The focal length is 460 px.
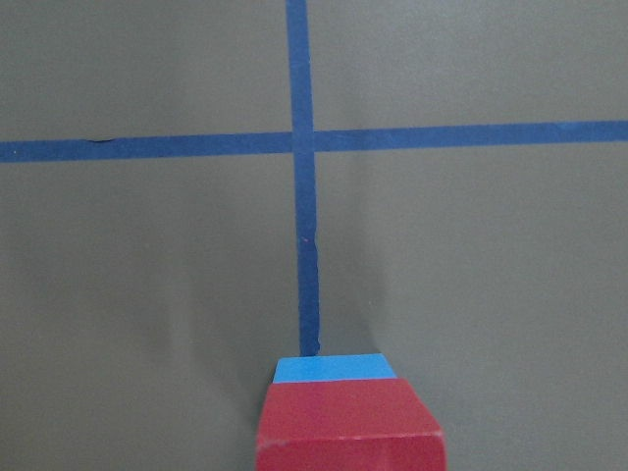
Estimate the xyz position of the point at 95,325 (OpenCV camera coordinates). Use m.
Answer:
(-0.104, 0.042, 0.217)

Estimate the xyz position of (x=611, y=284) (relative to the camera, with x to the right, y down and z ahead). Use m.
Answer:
(0.144, 0.023, 0.220)

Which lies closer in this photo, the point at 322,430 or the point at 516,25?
the point at 322,430

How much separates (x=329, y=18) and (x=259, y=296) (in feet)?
0.449

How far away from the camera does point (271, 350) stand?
0.715 feet

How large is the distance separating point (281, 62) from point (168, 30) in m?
0.055

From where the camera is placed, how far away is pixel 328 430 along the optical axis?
12.8cm

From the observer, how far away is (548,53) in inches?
8.59

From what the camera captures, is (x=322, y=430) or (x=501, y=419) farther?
(x=501, y=419)

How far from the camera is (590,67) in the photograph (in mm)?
218

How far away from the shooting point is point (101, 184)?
0.216 meters

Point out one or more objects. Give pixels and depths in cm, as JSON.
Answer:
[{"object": "blue block", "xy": [333, 368], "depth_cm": 19.7}, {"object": "red block", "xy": [349, 427], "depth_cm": 13.0}]

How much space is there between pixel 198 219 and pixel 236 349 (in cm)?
6.5

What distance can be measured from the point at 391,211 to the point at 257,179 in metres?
0.066

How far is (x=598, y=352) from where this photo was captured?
0.220m

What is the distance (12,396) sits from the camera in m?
0.217

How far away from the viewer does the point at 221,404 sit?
0.716 ft
